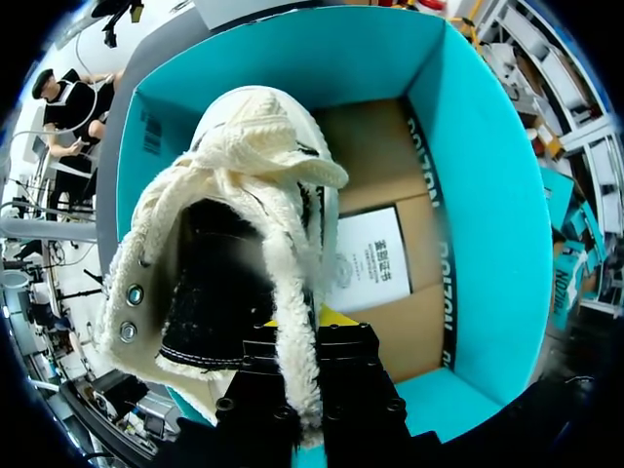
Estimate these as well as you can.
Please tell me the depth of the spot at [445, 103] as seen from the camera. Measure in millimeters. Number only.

143

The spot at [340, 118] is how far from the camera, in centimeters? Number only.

23.0

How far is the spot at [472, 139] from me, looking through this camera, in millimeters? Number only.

128

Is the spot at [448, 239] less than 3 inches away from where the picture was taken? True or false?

False

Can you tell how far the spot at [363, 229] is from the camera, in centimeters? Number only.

22.8

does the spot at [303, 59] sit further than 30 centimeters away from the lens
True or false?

False

